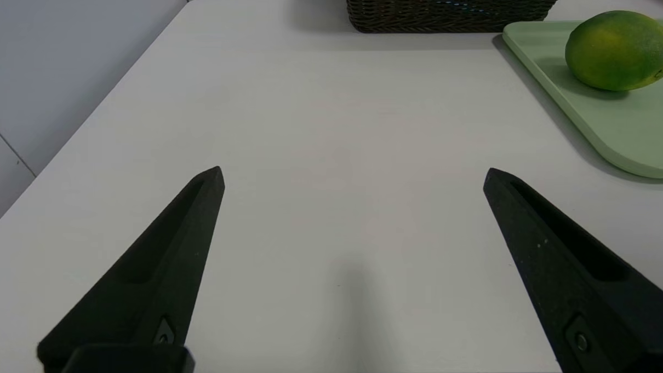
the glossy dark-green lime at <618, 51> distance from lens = 297 mm.
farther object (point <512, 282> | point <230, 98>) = Point <230, 98>.
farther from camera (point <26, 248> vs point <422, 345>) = Point <26, 248>.
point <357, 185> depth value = 251 mm.
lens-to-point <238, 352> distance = 171 mm.
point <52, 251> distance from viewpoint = 215 mm.
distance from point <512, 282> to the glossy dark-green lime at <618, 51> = 240 mm.
